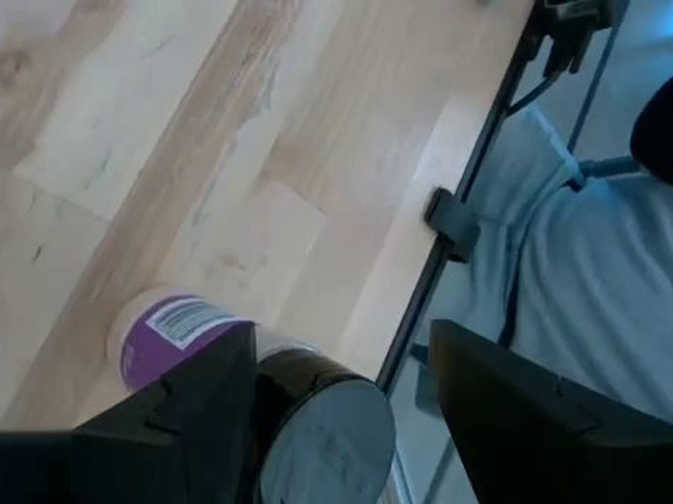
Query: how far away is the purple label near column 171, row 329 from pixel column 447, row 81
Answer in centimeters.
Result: 23.4 cm
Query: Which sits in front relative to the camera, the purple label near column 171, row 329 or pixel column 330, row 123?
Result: the purple label near column 171, row 329
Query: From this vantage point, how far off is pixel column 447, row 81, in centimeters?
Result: 29.6 cm
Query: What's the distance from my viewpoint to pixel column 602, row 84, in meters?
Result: 2.448 m
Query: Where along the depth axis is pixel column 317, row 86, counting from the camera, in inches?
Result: 8.9 in
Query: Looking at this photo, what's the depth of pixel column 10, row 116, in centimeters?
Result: 14.3 cm
